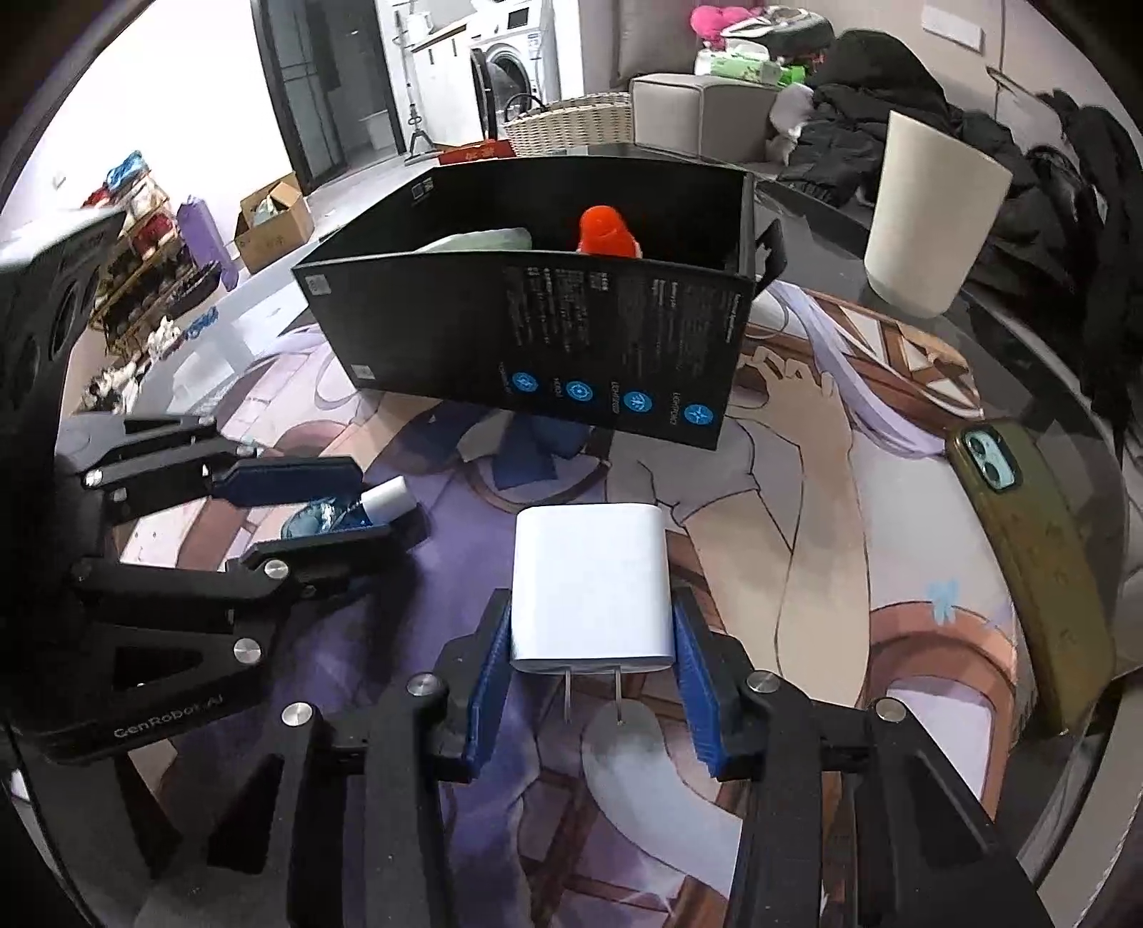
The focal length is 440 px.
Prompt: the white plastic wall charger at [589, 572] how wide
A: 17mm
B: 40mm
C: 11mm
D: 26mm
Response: B

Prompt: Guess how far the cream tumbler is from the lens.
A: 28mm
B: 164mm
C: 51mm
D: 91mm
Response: B

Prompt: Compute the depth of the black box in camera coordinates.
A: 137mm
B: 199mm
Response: A

